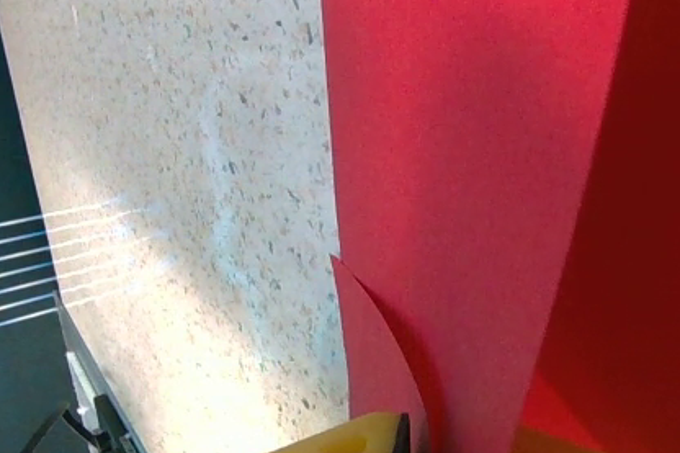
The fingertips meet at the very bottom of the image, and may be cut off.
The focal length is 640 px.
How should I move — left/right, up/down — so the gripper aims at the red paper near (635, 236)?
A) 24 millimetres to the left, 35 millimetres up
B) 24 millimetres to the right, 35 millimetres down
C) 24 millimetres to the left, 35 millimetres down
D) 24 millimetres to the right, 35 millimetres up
D)
